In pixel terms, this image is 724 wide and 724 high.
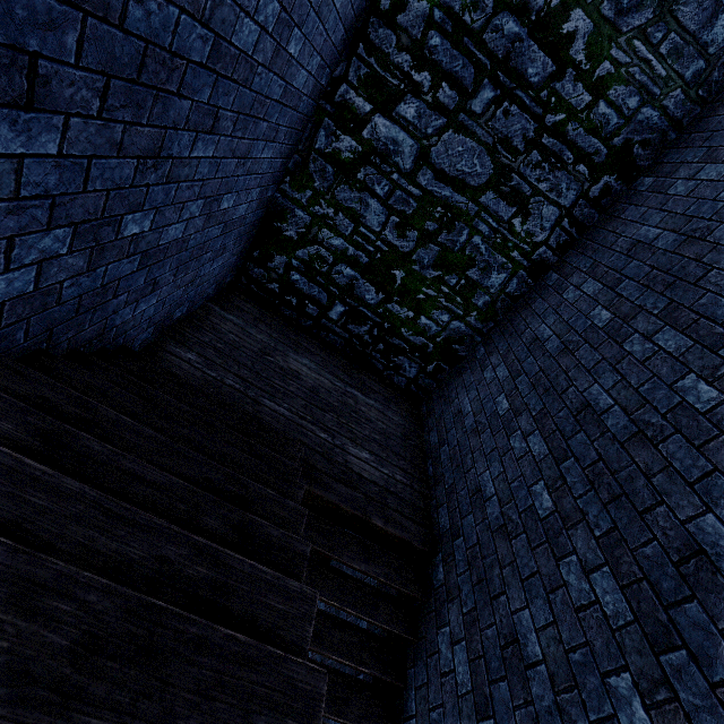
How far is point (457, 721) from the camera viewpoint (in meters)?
2.92

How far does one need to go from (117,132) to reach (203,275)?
271 centimetres

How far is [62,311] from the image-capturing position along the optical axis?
2271 millimetres

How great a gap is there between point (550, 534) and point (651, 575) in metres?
0.81

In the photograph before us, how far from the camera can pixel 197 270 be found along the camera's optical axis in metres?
4.16

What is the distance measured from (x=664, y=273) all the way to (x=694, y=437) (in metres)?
1.84

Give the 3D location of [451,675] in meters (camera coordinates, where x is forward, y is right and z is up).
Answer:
(3.19, 0.79, -2.77)

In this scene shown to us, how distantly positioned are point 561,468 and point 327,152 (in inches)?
190

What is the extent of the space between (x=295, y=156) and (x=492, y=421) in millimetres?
4492

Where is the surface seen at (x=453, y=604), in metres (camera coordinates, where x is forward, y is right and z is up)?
(3.61, 0.91, -2.42)

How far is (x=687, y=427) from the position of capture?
264 centimetres

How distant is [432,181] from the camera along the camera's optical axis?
5.06 metres

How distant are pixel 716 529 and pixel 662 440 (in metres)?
0.70

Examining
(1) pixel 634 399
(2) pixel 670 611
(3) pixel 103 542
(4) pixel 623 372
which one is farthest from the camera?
(4) pixel 623 372

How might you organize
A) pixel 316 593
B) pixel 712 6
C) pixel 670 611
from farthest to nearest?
pixel 712 6, pixel 670 611, pixel 316 593

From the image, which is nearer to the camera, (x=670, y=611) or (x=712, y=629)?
(x=712, y=629)

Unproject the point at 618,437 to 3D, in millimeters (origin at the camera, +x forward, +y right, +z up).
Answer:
(3055, 2162, -635)

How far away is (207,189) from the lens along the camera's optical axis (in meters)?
3.17

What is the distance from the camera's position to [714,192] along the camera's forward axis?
3.58 m

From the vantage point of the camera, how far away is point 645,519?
2.54 meters

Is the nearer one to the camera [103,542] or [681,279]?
[103,542]

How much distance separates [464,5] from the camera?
4.16 metres

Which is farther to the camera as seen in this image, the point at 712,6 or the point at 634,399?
the point at 712,6
